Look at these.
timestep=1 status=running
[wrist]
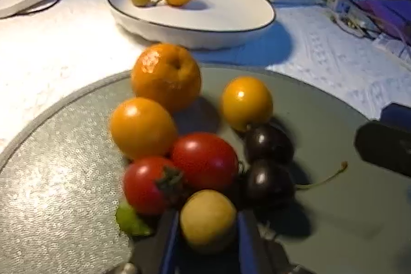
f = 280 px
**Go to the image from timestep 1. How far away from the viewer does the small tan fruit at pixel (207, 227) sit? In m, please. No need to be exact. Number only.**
0.11

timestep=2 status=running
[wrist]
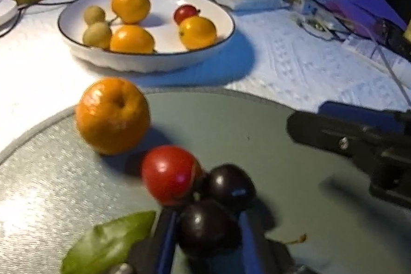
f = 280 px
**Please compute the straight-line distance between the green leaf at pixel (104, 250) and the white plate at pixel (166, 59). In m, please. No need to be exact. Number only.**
0.15

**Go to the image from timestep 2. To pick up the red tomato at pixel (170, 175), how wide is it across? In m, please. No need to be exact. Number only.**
0.03

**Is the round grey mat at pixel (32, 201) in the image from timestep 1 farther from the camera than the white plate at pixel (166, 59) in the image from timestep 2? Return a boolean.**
False

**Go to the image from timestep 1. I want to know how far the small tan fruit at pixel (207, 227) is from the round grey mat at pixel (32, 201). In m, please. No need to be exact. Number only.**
0.09

